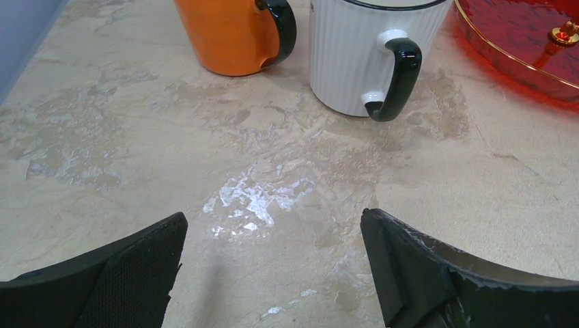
The remaining forward travel before the fingers are even with the white mug at x=371, y=34 is 8.5 cm.
The left-right offset of the orange mug at x=242, y=31 with respect to the end effector is 3.0 cm to the left.
Counting only the direction the gripper points, the orange mug at x=242, y=31 is ahead of the jaw tips by 13.7 cm.
Lining my fingers up with the white mug at x=371, y=34 takes a sideways move of 5.1 cm to the right.
